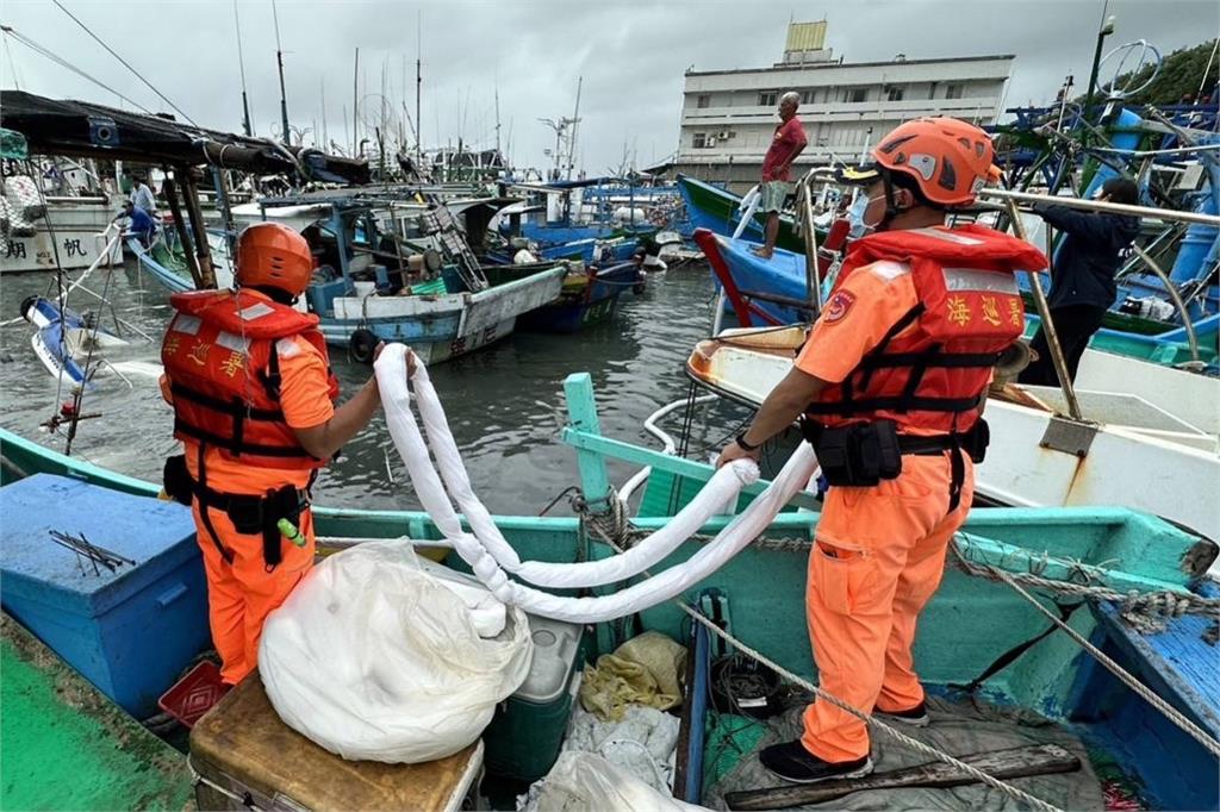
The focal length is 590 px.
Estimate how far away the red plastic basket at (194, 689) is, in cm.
252.3
